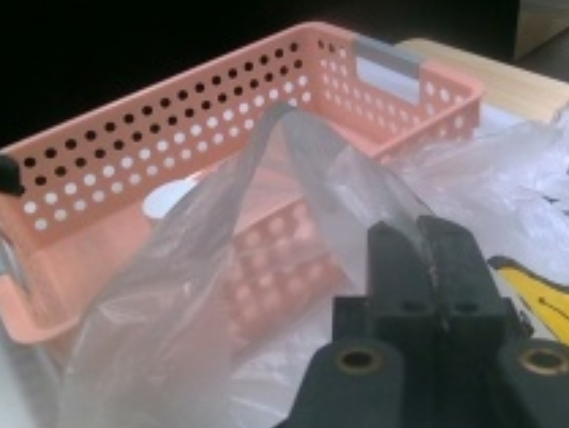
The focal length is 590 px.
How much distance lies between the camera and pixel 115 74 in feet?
2.941

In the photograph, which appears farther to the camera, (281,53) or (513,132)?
(281,53)

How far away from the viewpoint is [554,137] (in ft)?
1.207

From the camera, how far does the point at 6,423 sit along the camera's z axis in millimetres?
347

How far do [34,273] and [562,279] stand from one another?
1.052ft

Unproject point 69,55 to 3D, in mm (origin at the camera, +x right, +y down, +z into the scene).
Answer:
(-288, -214, 850)

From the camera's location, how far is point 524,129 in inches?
14.97

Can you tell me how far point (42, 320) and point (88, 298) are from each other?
3.69 inches

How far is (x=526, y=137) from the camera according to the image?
1.233 ft

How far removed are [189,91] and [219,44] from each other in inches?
20.56

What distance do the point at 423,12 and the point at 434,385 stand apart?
1227mm

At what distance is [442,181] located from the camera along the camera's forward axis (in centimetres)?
36.7

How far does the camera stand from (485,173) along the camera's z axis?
372 mm

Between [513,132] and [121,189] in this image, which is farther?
[121,189]

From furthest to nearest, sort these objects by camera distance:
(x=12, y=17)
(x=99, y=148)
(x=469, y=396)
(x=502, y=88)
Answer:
(x=12, y=17) > (x=502, y=88) > (x=99, y=148) > (x=469, y=396)

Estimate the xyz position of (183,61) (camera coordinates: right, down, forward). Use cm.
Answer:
(-15.2, -23.6, 95.0)

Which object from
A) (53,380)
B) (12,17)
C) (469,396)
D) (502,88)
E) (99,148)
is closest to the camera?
(469,396)

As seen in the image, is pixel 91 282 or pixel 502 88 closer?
pixel 91 282

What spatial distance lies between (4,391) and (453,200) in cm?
29.3

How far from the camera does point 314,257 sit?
0.316m

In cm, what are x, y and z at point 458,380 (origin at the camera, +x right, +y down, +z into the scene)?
(2.3, 2.2, 7.6)

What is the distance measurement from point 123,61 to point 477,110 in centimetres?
65.8

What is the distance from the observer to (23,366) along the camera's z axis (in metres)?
0.379
